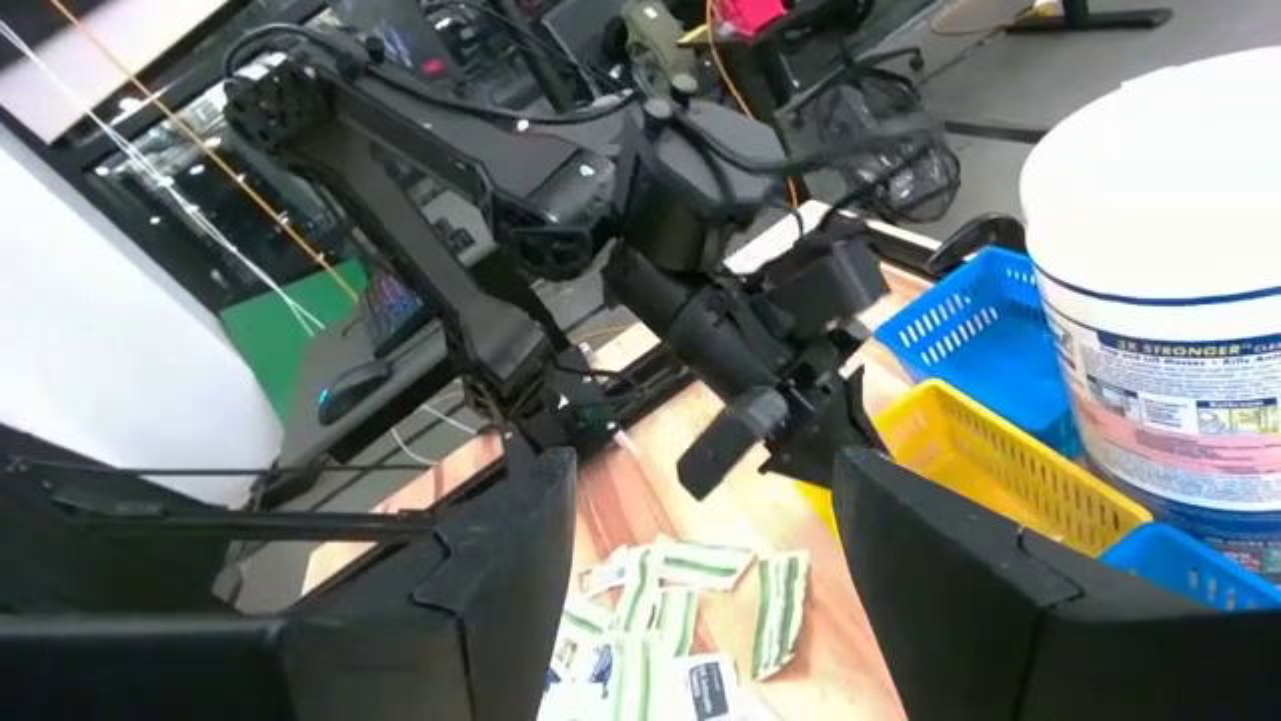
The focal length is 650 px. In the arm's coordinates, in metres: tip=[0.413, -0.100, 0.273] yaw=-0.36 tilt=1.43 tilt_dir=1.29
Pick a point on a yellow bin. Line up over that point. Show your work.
Yellow bin: pixel (953, 441)
Going straight down, the gripper lands: below the picture
Error right in the picture ~ 0.064 m
Error up in the picture ~ 0.251 m
Picture right, in the arm's axes = (cos(yaw), sin(yaw)) = (cos(-0.36), sin(-0.36)) = (0.936, -0.352)
Picture up, in the arm's axes = (-sin(yaw), cos(yaw)) = (0.352, 0.936)
Move = error right * picture right + error up * picture up = 0.064 * (0.936, -0.352) + 0.251 * (0.352, 0.936) = (0.148, 0.212) m
Target = tip + move = (0.413, -0.100) + (0.148, 0.212) = (0.561, 0.112) m
Length of the move = sqrt(0.148**2 + 0.212**2) = 0.259 m
Already lined up (within 0.02 m)? 0.259 >= 0.02, so no
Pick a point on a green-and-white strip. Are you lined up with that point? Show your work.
Green-and-white strip: pixel (785, 567)
Going straight down, the gripper lands: below the picture
Error right in the picture ~ -0.069 m
Error up in the picture ~ 0.217 m
Picture right, in the arm's axes = (cos(yaw), sin(yaw)) = (cos(-0.36), sin(-0.36)) = (0.936, -0.352)
Picture up, in the arm's axes = (-sin(yaw), cos(yaw)) = (0.352, 0.936)
Move = error right * picture right + error up * picture up = -0.069 * (0.936, -0.352) + 0.217 * (0.352, 0.936) = (0.012, 0.227) m
Target = tip + move = (0.413, -0.100) + (0.012, 0.227) = (0.425, 0.127) m
Length of the move = sqrt(0.012**2 + 0.227**2) = 0.227 m
Lined up (within 0.02 m)? 0.227 >= 0.02, so no
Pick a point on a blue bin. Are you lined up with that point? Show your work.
Blue bin: pixel (971, 339)
Going straight down, the gripper lands: below the picture
Error right in the picture ~ 0.117 m
Error up in the picture ~ 0.348 m
Picture right, in the arm's axes = (cos(yaw), sin(yaw)) = (cos(-0.36), sin(-0.36)) = (0.936, -0.352)
Picture up, in the arm's axes = (-sin(yaw), cos(yaw)) = (0.352, 0.936)
Move = error right * picture right + error up * picture up = 0.117 * (0.936, -0.352) + 0.348 * (0.352, 0.936) = (0.232, 0.285) m
Target = tip + move = (0.413, -0.100) + (0.232, 0.285) = (0.645, 0.185) m
Length of the move = sqrt(0.232**2 + 0.285**2) = 0.367 m
Lined up (within 0.02 m)? 0.367 >= 0.02, so no
